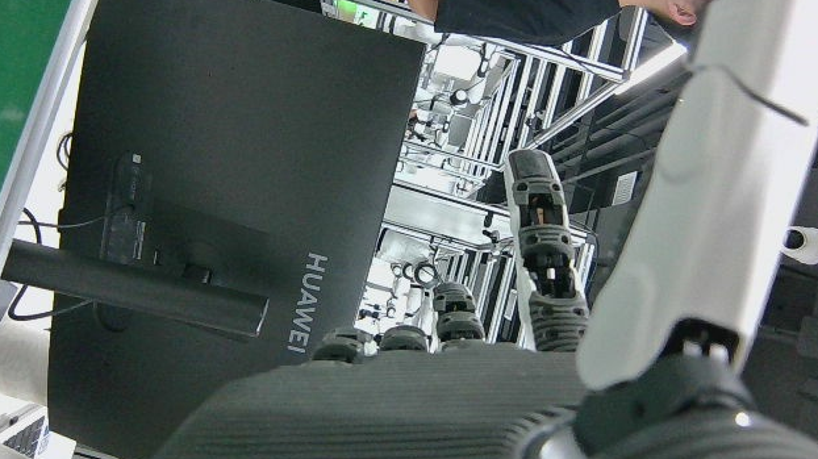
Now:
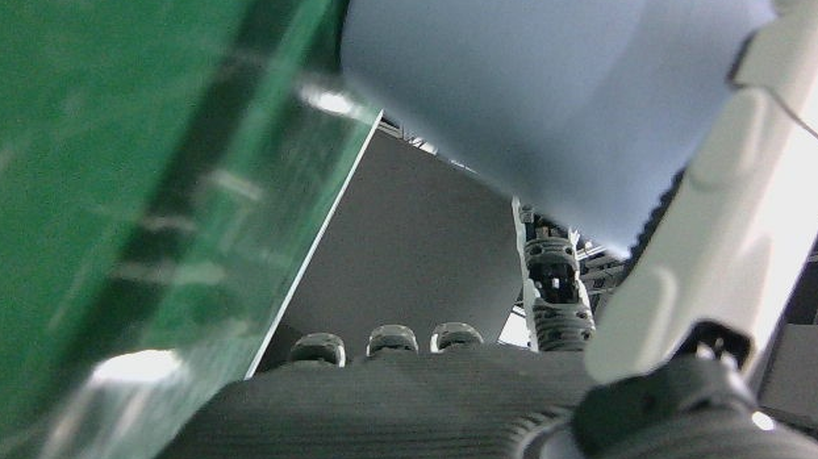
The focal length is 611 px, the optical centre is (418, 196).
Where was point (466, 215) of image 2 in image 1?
[336, 63]
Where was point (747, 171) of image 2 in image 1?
moved
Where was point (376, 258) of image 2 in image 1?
[257, 123]
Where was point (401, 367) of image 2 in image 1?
on the gripper
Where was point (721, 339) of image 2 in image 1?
on the gripper
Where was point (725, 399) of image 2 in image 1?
on the gripper
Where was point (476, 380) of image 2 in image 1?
on the gripper
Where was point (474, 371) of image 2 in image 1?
on the gripper
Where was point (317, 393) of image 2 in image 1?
on the gripper
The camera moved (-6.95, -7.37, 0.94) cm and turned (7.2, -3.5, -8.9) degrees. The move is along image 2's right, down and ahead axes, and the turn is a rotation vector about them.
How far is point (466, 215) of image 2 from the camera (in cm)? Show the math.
In image 1: (336, 63)
Lens distortion: small
Without the rotation = (336, 63) rotated by (-7.2, 3.5, 8.9) degrees = (390, 134)
Parallax in y = 134 - 215 = -81 px
Pixels from centre = 134 - 196 = -62 px
Depth = (focal length · move down - pixels from centre · move ahead) / parallax = (611 · (-7.37) - (-62) · 0.94) / (-81) = (-4503.07 - (-58.28)) / (-81) = -4444.79 / (-81) = 54.9 cm
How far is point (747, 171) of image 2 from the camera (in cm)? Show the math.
In image 1: it moved, so can't triangulate
Depth ≈ 6.8 cm
